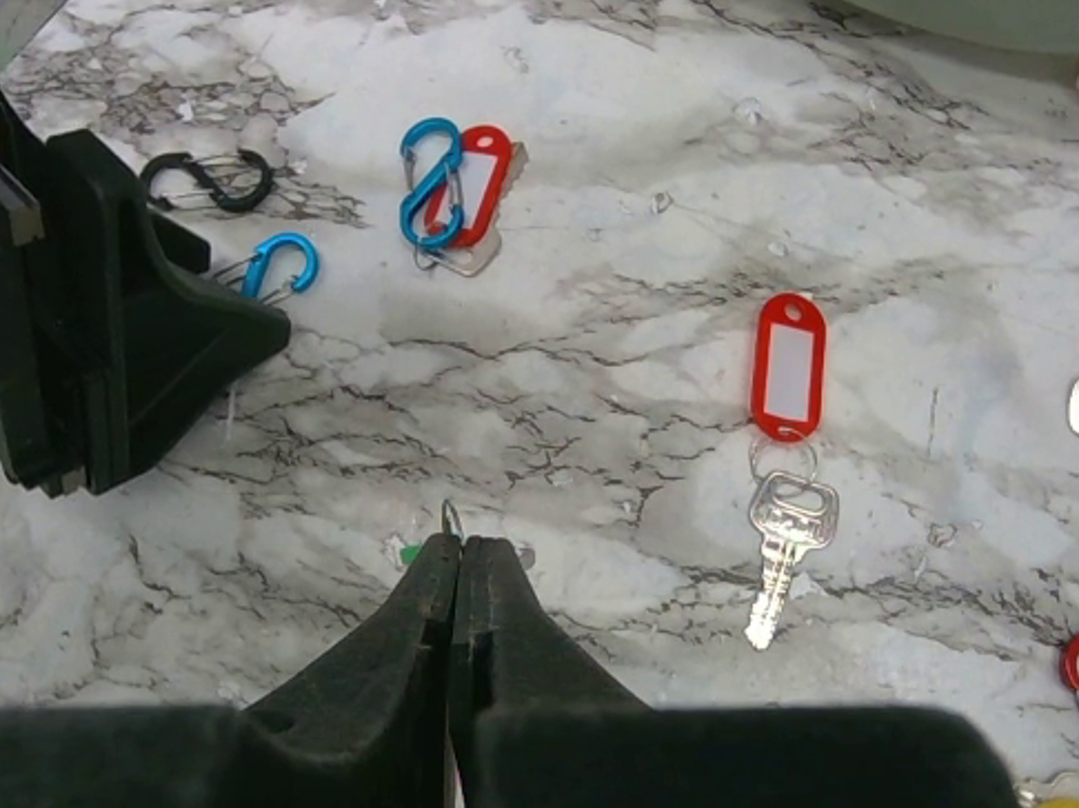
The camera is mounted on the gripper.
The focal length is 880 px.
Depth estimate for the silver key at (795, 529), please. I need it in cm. approximately 25.9 cm
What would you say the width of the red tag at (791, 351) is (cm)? approximately 2.1 cm
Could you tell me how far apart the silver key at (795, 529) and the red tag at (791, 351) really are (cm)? approximately 5.5 cm
